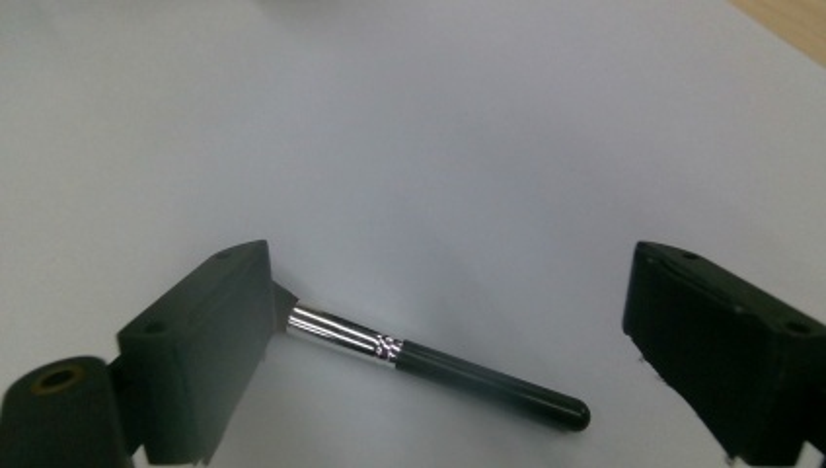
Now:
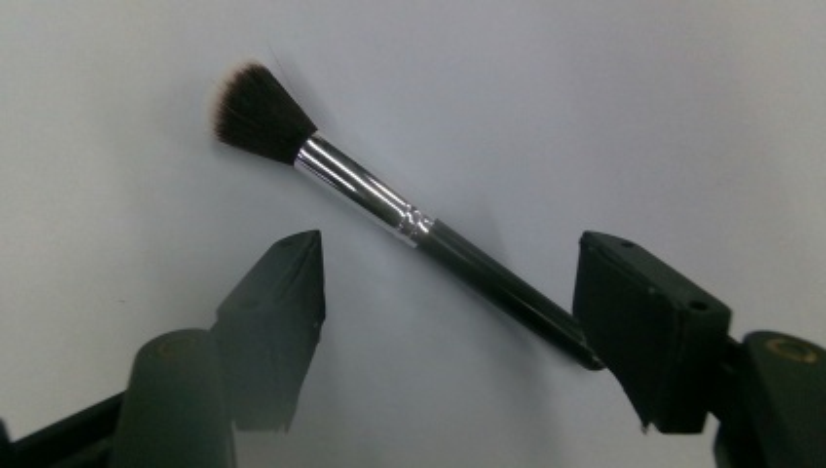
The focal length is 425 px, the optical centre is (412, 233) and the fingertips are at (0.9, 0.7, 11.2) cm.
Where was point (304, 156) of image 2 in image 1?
[292, 321]
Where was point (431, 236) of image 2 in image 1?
[404, 353]
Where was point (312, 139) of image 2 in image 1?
[297, 307]
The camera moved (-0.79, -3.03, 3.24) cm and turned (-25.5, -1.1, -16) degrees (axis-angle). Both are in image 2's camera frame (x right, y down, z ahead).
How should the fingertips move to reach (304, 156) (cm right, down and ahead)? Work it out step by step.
Match in image 1: (292, 321)
Lens distortion: small
With the camera's turn undone = (292, 321) rotated by (25.5, 1.1, 16) degrees = (305, 94)
Disparity in y = 94 - 156 = -62 px
Pixels from centre = 94 - 233 = -139 px
Depth = (focal length * move down - pixels from centre * move ahead) / disparity = (425 * (-3.03) - (-139) * 3.24) / (-62) = (-1287.75 - (-450.36)) / (-62) = -837.39 / (-62) = 13.5 cm
Right of the camera = (x - centre x) * depth / focal length = (304 - 412) * 13.5 / 425 = -3.4 cm
Down from the camera = (y - centre y) * depth / focal length = (156 - 233) * 13.5 / 425 = -2.4 cm
From the fingertips = (right, down, depth) - fingertips = (-3.4, -2.4, 13.5) - (0.9, 0.7, 11.2) = (-4.3, -3.1, 2.3) cm
Is that point where the fingertips would close? no
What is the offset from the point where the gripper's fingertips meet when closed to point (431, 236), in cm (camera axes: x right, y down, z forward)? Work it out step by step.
Match in image 1: (404, 353)
Lens distortion: small
With the camera's turn undone = (404, 353) rotated by (25.5, 1.1, 16) degrees = (407, 157)
Disparity in y = 157 - 236 = -79 px
Pixels from centre = 157 - 233 = -76 px
Depth = (focal length * move down - pixels from centre * move ahead) / disparity = (425 * (-3.03) - (-76) * 3.24) / (-79) = (-1287.75 - (-246.24)) / (-79) = -1041.51 / (-79) = 13.2 cm
Right of the camera = (x - centre x) * depth / focal length = (431 - 412) * 13.2 / 425 = 0.6 cm
Down from the camera = (y - centre y) * depth / focal length = (236 - 233) * 13.2 / 425 = 0.1 cm
From the fingertips = (right, down, depth) - fingertips = (0.6, 0.1, 13.2) - (0.9, 0.7, 11.2) = (-0.3, -0.6, 2.0) cm
Is that point where the fingertips would close? no
